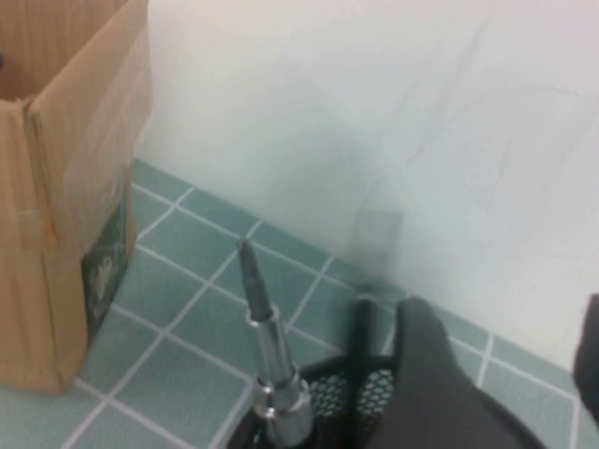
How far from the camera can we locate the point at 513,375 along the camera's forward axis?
0.472 meters

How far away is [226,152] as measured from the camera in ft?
1.804

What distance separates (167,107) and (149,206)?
0.327ft

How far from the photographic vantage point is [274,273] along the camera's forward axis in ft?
1.668

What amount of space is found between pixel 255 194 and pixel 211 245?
0.072 metres

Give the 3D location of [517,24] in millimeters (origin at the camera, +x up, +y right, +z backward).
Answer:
(135, 148, -373)

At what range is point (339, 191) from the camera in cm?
50.6

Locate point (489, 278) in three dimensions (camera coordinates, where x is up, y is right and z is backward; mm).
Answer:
(-40, 167, -475)

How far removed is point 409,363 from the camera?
9.0 cm

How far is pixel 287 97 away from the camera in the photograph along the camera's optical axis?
1.583 ft

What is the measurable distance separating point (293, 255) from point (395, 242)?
0.323 feet

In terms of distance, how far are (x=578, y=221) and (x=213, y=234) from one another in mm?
309

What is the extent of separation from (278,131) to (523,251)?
22.9cm

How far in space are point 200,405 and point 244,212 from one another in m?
0.253

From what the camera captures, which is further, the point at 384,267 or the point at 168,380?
the point at 384,267

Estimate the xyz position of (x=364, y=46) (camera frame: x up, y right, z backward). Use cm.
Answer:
(13.9, 5.5, -42.6)

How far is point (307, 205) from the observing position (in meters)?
0.532

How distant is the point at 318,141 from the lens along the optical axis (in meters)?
0.490

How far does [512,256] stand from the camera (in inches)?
17.94
